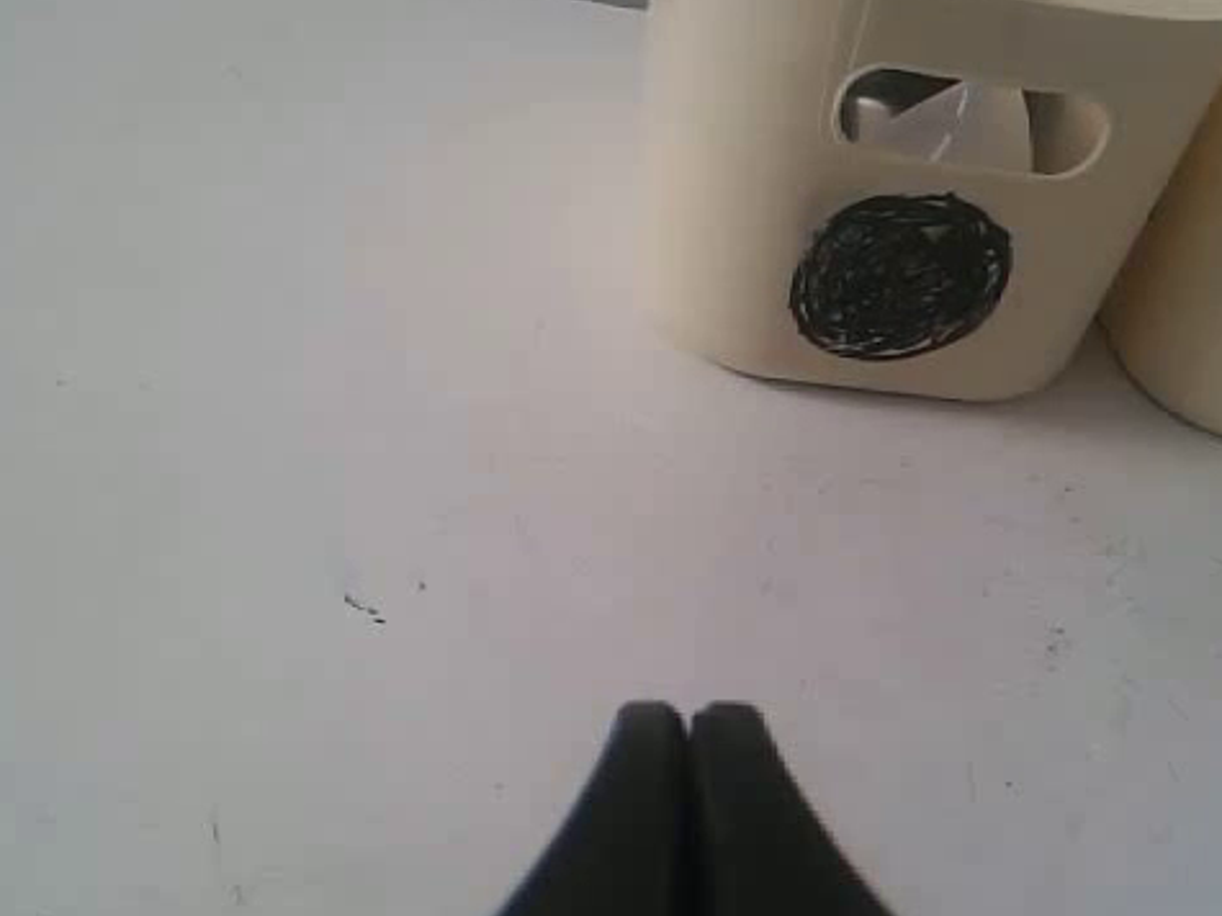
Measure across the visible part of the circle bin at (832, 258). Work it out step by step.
Physical span ≈ 15.8 cm
Edges: (649, 147), (1182, 147)
Span in the image = 1182 - 649 = 533 px
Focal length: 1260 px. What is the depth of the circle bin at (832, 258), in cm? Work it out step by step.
Depth = focal length · physical span / span in the image = 1260 · 15.8 / 533 = 37.4 cm
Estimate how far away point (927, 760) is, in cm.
30.5
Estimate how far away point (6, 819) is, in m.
0.250
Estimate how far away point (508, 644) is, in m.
0.310
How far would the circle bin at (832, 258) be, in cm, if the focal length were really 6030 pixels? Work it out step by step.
Depth = focal length · physical span / span in the image = 6030 · 15.8 / 533 = 178.8 cm
